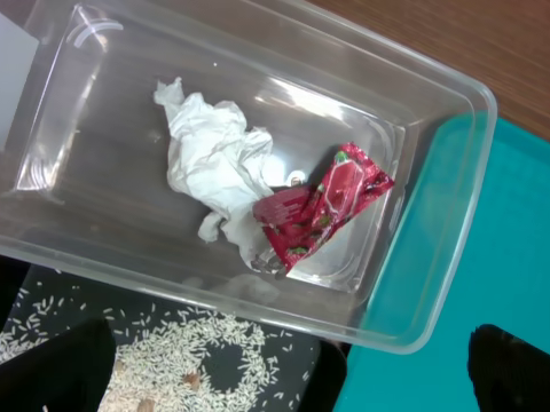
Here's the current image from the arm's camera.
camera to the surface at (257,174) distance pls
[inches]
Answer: Roughly 11.3 in
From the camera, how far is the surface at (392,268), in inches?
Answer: Roughly 13.0 in
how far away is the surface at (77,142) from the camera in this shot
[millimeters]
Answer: Roughly 295 mm
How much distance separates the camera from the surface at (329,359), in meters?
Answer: Roughly 0.329 m
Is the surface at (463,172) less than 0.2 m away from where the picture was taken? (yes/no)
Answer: No
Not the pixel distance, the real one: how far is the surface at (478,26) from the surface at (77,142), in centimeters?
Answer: Roughly 37.5 cm
